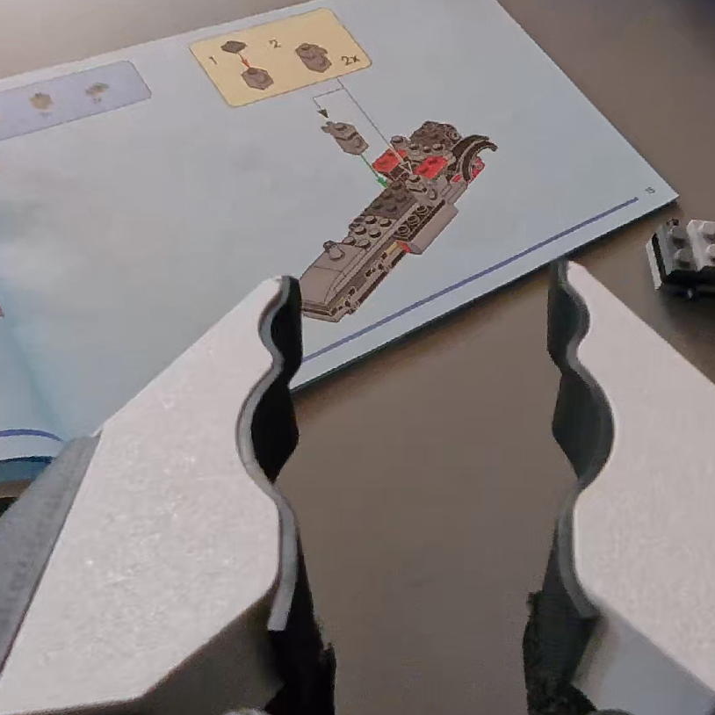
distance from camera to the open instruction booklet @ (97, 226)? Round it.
20 cm
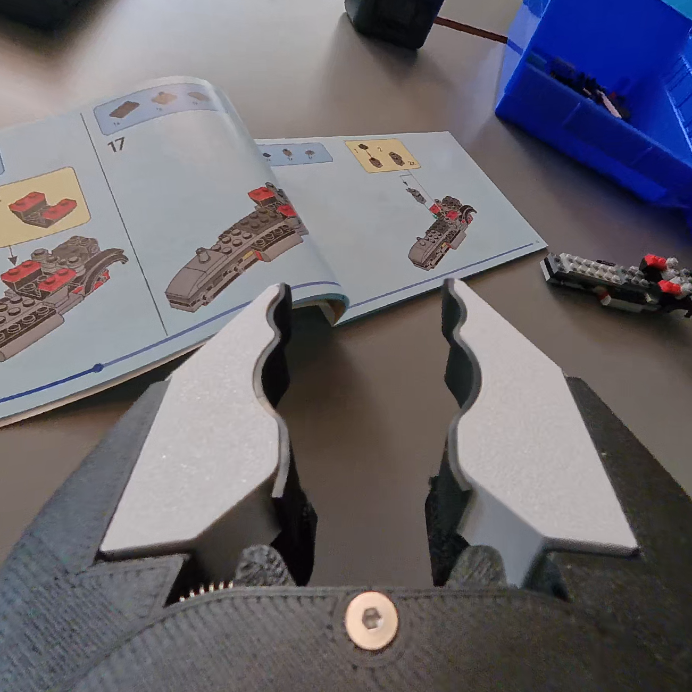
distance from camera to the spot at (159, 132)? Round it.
18 cm
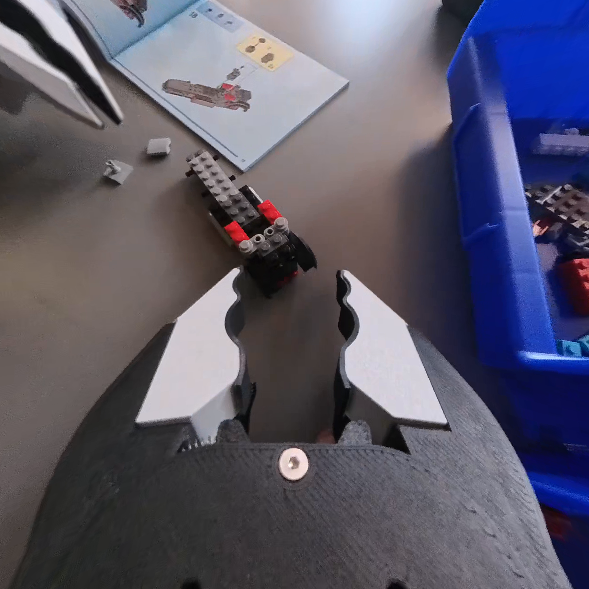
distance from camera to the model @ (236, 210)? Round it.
16 cm
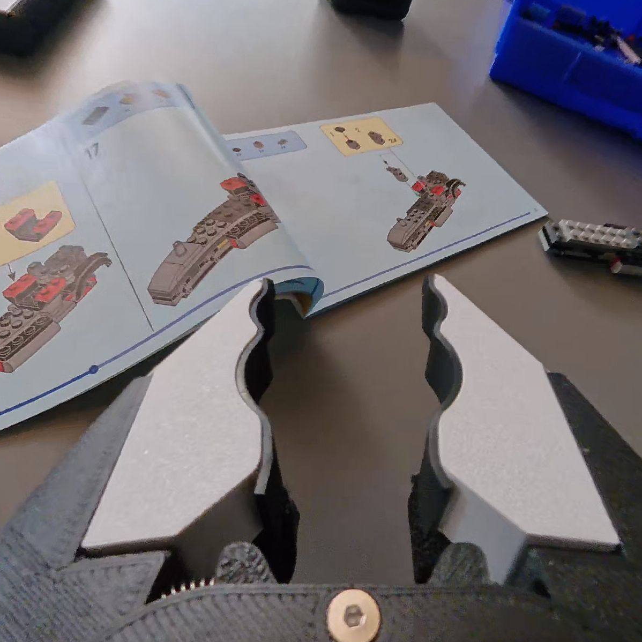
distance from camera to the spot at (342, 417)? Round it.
18 cm
